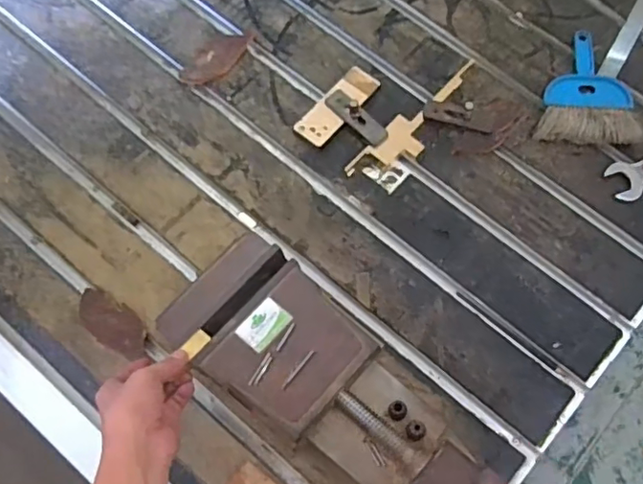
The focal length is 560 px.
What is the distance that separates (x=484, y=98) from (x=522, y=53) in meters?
0.104

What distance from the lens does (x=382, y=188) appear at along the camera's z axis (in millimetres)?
759

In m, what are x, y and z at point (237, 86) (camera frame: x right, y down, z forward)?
(-0.110, -0.214, 0.852)

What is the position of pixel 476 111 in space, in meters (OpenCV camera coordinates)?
(0.217, -0.178, 0.770)

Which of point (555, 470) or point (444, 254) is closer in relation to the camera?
point (444, 254)

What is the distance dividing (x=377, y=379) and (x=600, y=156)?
44.3 centimetres

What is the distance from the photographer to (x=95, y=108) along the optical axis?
2.821 feet

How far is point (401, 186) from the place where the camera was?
29.79 inches

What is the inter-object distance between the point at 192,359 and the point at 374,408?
191 millimetres

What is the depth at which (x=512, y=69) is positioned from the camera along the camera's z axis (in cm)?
80.9

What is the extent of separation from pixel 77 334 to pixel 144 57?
0.409m

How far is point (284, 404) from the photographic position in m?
0.552

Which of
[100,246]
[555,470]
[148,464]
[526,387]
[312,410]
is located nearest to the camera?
[148,464]

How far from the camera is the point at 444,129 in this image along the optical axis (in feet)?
2.535

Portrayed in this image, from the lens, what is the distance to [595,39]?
31.67 inches

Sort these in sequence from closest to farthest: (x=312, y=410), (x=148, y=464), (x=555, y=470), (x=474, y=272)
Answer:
(x=148, y=464)
(x=312, y=410)
(x=474, y=272)
(x=555, y=470)

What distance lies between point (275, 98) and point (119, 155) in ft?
0.731

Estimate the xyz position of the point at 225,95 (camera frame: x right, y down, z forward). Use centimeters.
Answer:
(-12.7, -20.0, 84.8)

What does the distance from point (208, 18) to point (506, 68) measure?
44.3 cm

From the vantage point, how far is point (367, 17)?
2.869ft

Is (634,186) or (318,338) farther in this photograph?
(634,186)

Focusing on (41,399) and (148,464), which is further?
(41,399)

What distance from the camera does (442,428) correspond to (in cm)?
55.3
